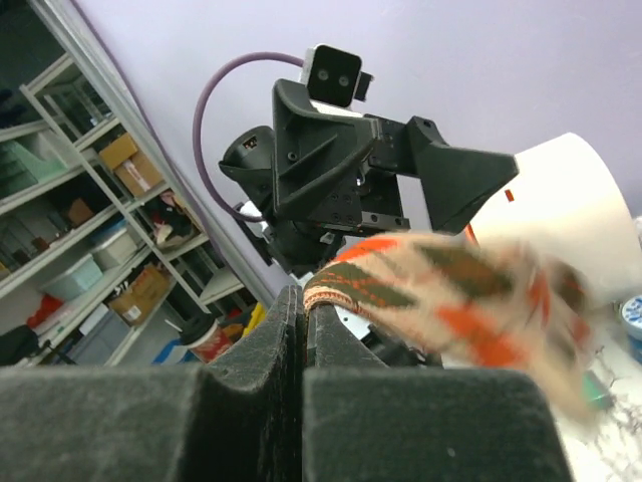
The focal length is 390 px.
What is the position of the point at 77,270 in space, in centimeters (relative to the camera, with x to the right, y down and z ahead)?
(-141.8, 15.4, 224.1)

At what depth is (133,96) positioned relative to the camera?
710 millimetres

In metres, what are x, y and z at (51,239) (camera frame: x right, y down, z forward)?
(-1.588, -0.025, 2.265)

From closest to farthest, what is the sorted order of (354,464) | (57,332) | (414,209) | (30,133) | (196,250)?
1. (354,464)
2. (414,209)
3. (57,332)
4. (30,133)
5. (196,250)

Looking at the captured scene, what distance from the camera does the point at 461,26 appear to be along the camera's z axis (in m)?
0.624

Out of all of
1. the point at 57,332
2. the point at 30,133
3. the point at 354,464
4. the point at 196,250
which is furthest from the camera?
the point at 196,250

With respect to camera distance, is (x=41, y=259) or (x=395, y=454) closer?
(x=395, y=454)

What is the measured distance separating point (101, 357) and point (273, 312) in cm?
237.2

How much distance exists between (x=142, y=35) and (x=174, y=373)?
31.22 inches

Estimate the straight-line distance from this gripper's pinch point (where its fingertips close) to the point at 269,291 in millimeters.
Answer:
749

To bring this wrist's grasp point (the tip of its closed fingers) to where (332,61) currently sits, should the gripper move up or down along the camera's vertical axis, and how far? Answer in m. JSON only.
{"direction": "up", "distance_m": 0.164}

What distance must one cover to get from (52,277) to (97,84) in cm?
196.8

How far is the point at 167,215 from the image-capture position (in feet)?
8.055

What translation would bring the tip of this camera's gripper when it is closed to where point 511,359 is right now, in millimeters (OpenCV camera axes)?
(82, 28, 9)

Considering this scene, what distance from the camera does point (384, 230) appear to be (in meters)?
0.275

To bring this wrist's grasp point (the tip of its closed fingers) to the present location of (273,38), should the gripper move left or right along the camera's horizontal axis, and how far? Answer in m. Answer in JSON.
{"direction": "left", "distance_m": 0.079}

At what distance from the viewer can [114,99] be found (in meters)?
0.704

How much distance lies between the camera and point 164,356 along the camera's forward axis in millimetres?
2875

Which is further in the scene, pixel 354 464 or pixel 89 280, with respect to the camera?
pixel 89 280

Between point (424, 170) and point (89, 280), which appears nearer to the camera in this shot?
point (424, 170)

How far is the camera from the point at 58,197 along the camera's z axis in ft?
7.756

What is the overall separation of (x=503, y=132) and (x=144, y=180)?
2.083m

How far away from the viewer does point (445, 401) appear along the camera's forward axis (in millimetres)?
31

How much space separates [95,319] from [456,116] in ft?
7.093

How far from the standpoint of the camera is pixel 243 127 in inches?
28.67

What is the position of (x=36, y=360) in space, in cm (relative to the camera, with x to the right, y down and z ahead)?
(-133.9, 54.5, 180.8)

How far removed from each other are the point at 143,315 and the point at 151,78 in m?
1.988
